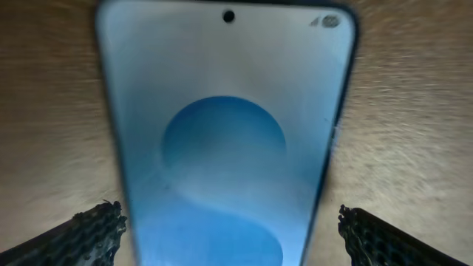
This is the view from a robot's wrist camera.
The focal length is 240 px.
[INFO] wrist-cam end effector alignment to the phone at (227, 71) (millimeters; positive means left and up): (+2, +55)
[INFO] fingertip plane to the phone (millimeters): 12
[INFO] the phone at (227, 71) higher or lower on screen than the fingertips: higher
